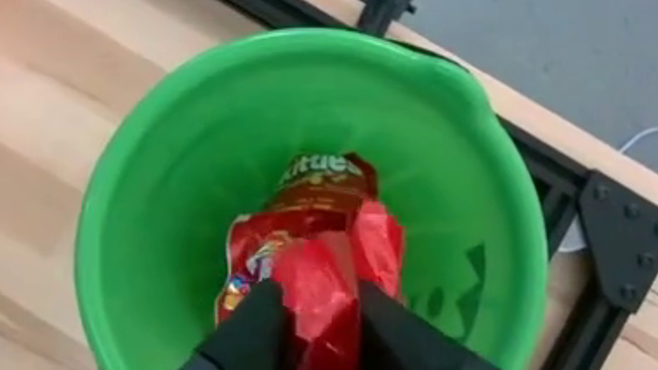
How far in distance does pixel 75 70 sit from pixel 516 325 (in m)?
0.274

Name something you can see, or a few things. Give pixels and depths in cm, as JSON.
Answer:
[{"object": "red candy packet", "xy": [320, 315], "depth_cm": 8.9}, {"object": "green bucket", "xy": [139, 167], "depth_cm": 20.6}]

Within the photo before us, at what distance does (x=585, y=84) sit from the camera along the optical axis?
126.8cm

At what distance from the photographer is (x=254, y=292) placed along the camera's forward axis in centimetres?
9.7

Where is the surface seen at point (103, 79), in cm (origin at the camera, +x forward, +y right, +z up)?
(32.7, -13.4, 6.3)

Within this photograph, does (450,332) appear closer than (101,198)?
No

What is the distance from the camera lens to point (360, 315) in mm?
91

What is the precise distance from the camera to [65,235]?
0.316 m

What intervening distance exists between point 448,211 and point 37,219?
0.755 ft

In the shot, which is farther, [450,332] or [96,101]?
[96,101]

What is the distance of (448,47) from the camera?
4.057 ft

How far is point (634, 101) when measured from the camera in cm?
127.8

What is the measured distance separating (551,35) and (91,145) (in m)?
1.162

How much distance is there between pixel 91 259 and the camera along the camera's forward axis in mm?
189

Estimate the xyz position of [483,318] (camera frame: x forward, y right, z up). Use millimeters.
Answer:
(227, 60, -53)

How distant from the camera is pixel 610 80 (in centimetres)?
127.5

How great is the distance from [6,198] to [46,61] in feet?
0.277

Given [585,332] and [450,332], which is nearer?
[450,332]
